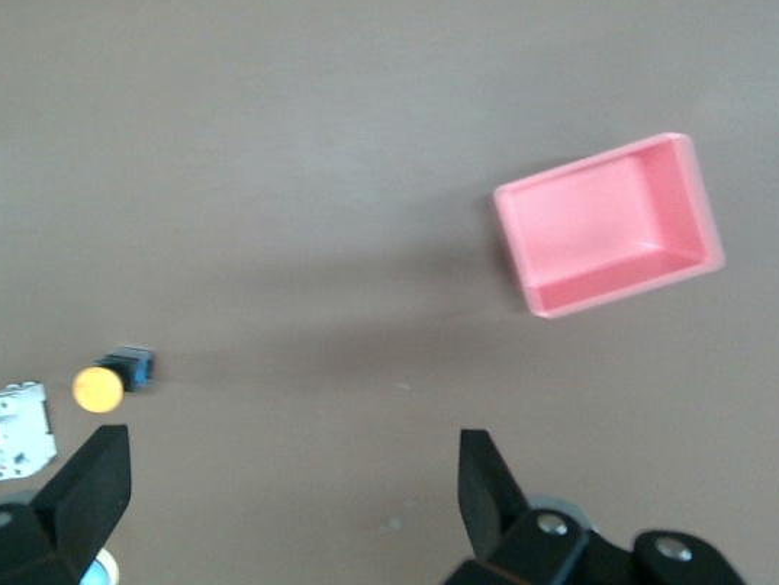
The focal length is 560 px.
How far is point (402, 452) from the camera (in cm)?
52.1
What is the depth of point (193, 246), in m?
0.524
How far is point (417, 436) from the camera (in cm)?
51.9
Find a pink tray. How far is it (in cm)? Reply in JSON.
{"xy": [612, 225], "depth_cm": 49.6}
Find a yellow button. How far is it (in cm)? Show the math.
Position in the image: (96, 385)
Endpoints: (73, 390), (124, 390)
Span in the image = 124 - 73 = 51 px
Actual span ~ 4.3 cm
Distance = focal length * actual span / span in the image = 560 * 4.3 / 51 = 47.2 cm
